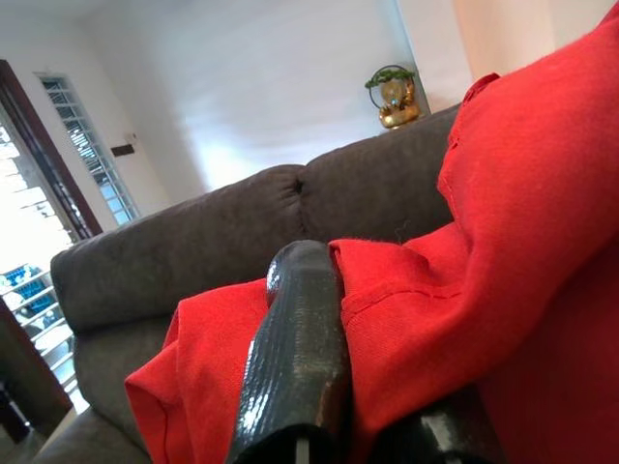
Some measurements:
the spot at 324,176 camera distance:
687 mm.
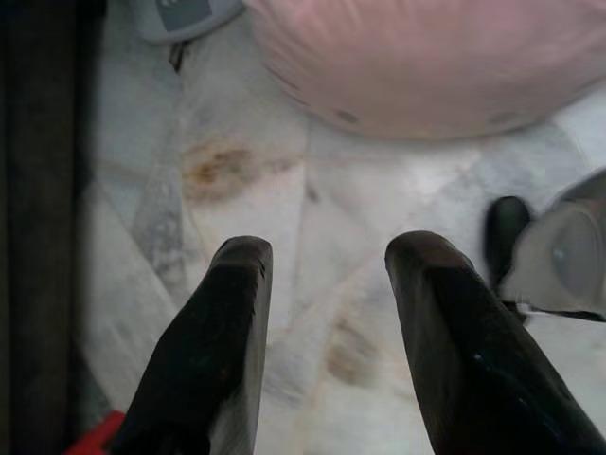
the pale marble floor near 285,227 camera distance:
695 mm.
